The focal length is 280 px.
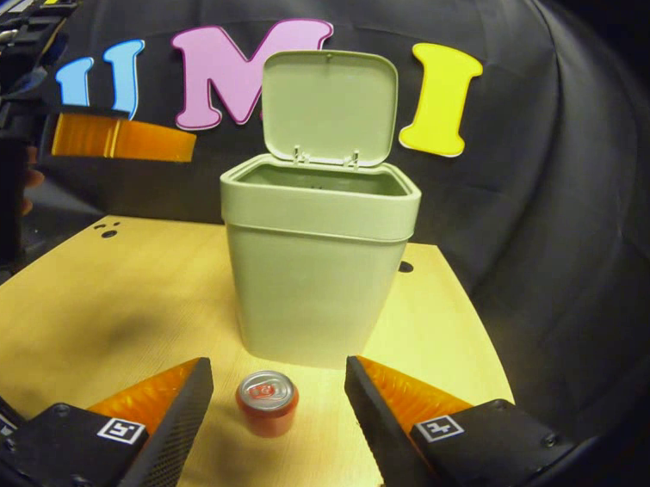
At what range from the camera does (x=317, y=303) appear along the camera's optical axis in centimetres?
29.0

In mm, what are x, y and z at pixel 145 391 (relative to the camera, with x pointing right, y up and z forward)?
(-77, -77, 87)

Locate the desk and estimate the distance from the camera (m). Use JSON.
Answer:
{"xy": [104, 306], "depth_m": 0.377}

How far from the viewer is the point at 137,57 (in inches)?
14.99

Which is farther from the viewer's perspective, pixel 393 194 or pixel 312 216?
pixel 393 194

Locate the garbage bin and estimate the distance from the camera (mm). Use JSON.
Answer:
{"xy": [318, 272], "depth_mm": 268}

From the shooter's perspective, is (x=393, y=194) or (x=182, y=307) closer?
(x=393, y=194)

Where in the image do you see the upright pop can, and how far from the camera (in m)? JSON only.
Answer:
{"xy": [267, 402], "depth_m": 0.191}

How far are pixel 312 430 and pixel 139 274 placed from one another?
0.487 meters

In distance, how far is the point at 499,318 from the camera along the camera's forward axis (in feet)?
2.049

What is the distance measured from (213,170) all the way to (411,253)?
0.544 m

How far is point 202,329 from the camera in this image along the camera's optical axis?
0.385 m

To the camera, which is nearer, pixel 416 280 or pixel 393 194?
pixel 393 194

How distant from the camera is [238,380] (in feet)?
1.015

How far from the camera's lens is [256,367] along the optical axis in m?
0.336

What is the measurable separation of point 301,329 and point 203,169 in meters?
0.503

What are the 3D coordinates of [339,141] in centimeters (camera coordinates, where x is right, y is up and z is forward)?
(2.6, 17.0, 38.3)

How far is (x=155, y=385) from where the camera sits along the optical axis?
0.313 ft

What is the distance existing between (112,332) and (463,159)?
0.806 meters

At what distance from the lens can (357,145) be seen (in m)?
0.384
